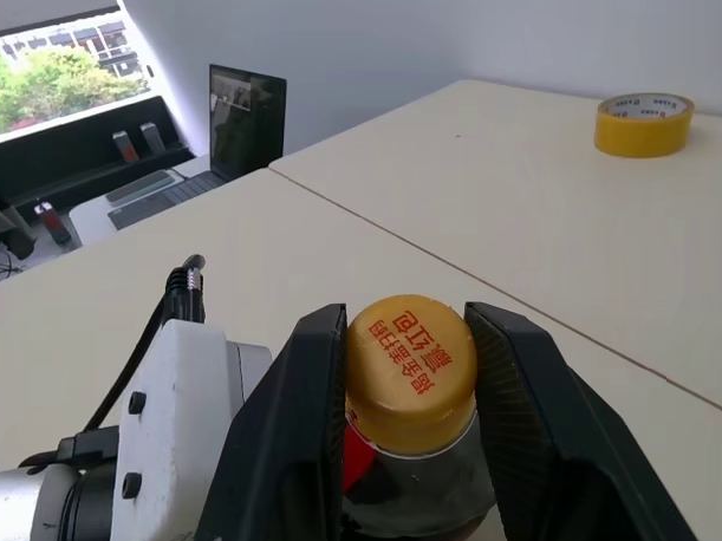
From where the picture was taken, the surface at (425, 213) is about 18 inches away.
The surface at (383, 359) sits 3 inches from the camera.
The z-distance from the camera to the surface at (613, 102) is 20 inches.
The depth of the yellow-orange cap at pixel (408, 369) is 3 inches.
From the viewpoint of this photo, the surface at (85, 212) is 34 inches away.
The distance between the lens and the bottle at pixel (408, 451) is 4 inches.
